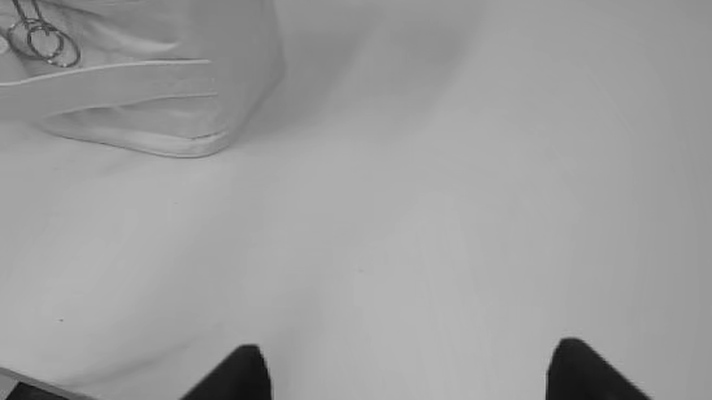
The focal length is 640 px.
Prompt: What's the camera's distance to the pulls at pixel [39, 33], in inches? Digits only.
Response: 15.2

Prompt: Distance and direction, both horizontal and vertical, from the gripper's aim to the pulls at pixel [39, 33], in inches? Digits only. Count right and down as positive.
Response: (-8.6, -1.5)

